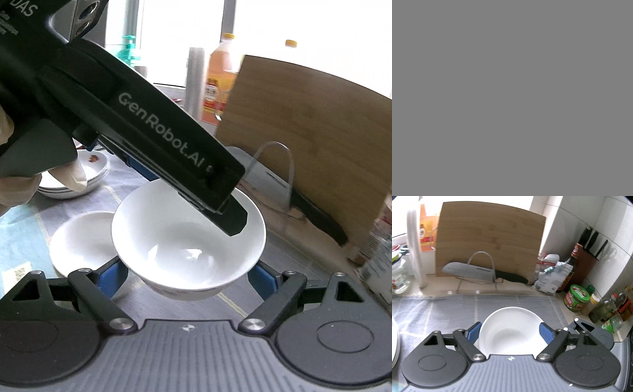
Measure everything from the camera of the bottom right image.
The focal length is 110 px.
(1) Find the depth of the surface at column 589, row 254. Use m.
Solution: 0.364m.
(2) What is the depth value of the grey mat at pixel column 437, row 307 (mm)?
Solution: 293mm.
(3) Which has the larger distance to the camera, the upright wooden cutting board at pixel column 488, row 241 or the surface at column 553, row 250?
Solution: The surface at column 553, row 250.
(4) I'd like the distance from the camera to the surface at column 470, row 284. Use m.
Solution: 0.388m.
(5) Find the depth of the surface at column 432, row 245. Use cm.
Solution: 29.9cm.
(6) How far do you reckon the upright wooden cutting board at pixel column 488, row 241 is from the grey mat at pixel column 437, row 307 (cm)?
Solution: 25.6cm.
